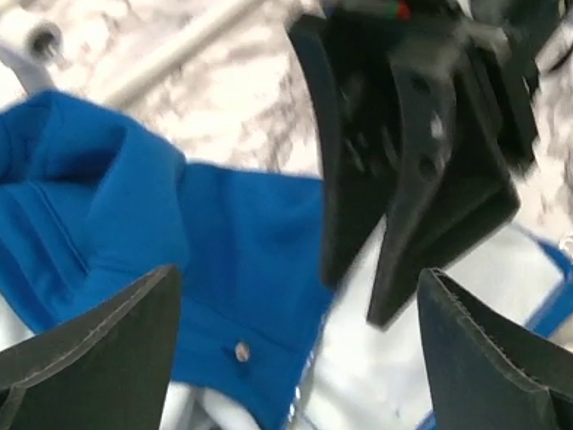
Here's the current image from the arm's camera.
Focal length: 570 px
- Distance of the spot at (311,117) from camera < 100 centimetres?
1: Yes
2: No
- 1
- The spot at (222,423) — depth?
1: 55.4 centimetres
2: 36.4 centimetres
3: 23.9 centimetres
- 2
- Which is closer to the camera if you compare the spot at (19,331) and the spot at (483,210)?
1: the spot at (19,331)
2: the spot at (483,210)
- 2
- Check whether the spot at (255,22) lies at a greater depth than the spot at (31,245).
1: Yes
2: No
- 1
